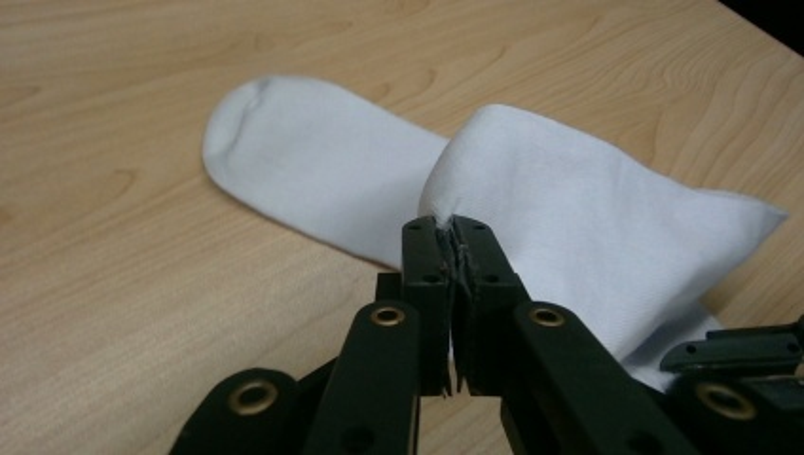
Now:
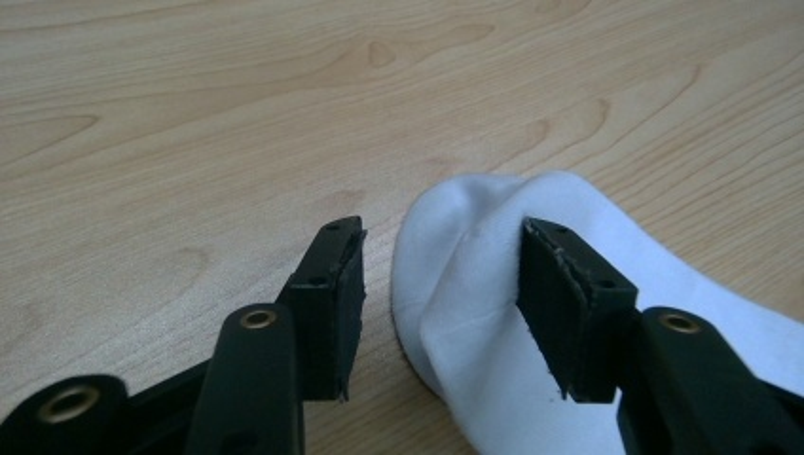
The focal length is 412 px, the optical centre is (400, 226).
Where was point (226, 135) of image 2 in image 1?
[145, 99]
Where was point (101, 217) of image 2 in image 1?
[49, 153]
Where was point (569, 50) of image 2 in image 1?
[409, 37]
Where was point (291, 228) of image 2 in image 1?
[197, 155]
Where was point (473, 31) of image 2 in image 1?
[336, 26]
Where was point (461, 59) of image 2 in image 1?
[326, 45]
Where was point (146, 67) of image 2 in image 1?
[76, 54]
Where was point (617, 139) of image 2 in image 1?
[440, 94]
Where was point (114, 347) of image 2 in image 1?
[68, 231]
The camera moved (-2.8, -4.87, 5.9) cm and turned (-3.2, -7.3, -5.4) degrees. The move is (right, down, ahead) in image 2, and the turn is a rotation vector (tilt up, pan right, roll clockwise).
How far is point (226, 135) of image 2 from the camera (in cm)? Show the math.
In image 1: (145, 99)
Lens distortion: small
Corrected for the turn = (145, 99) rotated by (3.2, 7.3, 5.4) degrees = (222, 62)
Disparity in y = 62 - 135 = -73 px
Pixels from centre = 62 - 226 = -164 px
Depth = (focal length * move down - pixels from centre * move ahead) / disparity = (412 * (-4.87) - (-164) * 5.9) / (-73) = (-2006.44 - (-967.6)) / (-73) = -1038.84 / (-73) = 14.2 cm
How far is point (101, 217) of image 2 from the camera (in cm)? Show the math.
In image 1: (49, 153)
Lens distortion: small
Corrected for the turn = (49, 153) rotated by (3.2, 7.3, 5.4) degrees = (136, 109)
Disparity in y = 109 - 217 = -108 px
Pixels from centre = 109 - 226 = -117 px
Depth = (focal length * move down - pixels from centre * move ahead) / disparity = (412 * (-4.87) - (-117) * 5.9) / (-108) = (-2006.44 - (-690.3)) / (-108) = -1316.14 / (-108) = 12.2 cm
